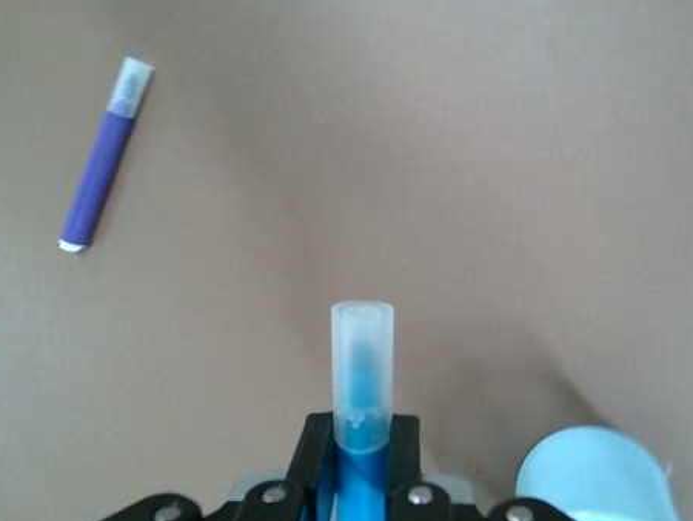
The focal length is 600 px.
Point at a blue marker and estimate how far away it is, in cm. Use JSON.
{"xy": [133, 79], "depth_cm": 37.1}
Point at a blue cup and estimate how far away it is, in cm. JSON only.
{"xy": [595, 473], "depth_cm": 27.2}
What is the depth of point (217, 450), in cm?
38.2
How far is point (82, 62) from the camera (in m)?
0.387
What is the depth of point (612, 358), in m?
0.317
